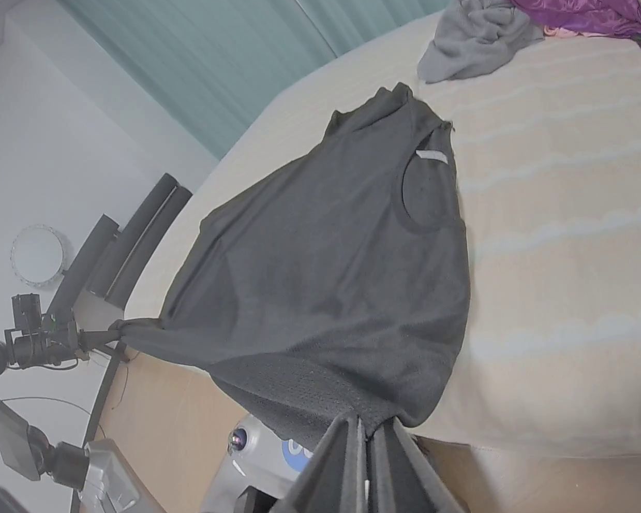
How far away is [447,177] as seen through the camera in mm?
237

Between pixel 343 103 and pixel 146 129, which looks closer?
pixel 343 103

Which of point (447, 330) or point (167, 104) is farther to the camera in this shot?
point (167, 104)

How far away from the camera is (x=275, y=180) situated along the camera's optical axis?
19.96 inches

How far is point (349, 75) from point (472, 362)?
889 mm

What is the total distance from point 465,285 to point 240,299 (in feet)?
0.883

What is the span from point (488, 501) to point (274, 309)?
505 millimetres

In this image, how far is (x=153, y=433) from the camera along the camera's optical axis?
1.145 m

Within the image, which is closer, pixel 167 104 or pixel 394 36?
pixel 394 36

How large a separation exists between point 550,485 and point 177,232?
1.163 meters

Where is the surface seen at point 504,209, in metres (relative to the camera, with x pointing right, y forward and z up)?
(0.151, 0.189, 0.042)

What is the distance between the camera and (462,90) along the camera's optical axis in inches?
13.03

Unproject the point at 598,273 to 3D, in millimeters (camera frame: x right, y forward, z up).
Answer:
(173, 114, -8)

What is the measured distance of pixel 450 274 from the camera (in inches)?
7.02

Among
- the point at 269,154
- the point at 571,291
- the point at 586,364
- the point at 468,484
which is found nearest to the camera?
the point at 586,364

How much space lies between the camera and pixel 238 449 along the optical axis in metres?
0.409

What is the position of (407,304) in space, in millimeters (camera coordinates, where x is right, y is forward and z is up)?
(62, 184, -34)

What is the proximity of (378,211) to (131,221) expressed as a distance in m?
2.505

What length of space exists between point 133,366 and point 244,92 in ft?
7.525

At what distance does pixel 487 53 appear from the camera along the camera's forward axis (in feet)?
0.992

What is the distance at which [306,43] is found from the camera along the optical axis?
1.511 meters

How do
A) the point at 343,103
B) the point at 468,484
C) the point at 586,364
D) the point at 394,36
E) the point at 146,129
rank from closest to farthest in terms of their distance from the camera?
the point at 586,364
the point at 468,484
the point at 343,103
the point at 394,36
the point at 146,129

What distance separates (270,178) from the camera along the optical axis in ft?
1.742
